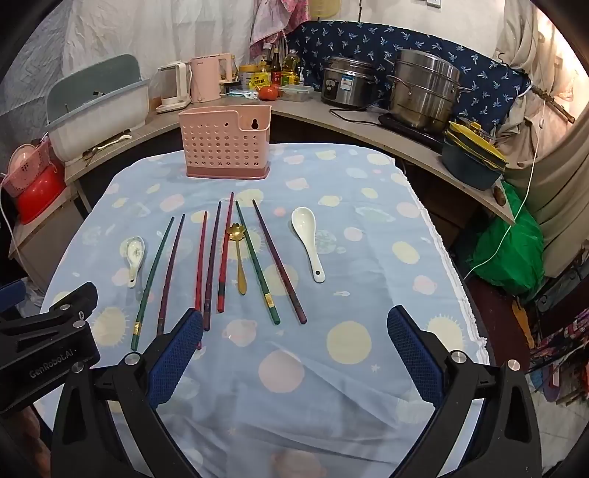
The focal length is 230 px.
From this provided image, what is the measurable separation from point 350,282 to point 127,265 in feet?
1.114

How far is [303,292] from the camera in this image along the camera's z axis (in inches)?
11.22

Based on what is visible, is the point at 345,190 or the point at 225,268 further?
the point at 345,190

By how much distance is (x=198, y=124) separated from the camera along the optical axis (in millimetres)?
371

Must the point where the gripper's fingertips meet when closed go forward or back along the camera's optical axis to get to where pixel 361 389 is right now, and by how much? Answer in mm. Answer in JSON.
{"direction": "forward", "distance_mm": 70}

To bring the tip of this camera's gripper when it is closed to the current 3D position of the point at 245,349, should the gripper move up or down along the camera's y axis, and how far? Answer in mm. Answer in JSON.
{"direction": "down", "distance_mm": 76}

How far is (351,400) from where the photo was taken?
0.192m

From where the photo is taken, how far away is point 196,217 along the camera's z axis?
1.213 ft

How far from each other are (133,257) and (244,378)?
10.15 inches

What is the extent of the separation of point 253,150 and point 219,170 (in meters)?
0.088

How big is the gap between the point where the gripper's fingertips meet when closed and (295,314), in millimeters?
143

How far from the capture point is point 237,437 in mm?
161

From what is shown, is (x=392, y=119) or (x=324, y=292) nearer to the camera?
(x=324, y=292)

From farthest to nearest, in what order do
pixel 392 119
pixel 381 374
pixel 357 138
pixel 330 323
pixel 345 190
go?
pixel 392 119
pixel 357 138
pixel 345 190
pixel 330 323
pixel 381 374

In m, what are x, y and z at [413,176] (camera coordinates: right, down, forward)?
(0.427, -0.258, 0.728)

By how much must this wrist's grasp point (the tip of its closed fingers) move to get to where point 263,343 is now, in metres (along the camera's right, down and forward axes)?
(-0.038, 0.071, 0.107)

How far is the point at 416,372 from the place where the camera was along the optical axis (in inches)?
2.90

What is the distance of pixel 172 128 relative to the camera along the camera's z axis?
59.9 cm

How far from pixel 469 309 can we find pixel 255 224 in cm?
36.0

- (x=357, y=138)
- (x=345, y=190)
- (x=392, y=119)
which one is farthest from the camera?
(x=392, y=119)

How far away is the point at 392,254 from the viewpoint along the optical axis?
0.329 metres

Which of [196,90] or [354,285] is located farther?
[196,90]

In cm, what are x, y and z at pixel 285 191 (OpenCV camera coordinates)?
(-2.0, -10.5, 42.3)

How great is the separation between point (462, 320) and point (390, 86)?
1243 mm

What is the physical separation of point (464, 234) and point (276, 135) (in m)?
0.950

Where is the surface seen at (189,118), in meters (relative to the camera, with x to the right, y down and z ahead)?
(-0.210, -0.254, 0.364)

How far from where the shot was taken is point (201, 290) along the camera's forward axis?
0.277m
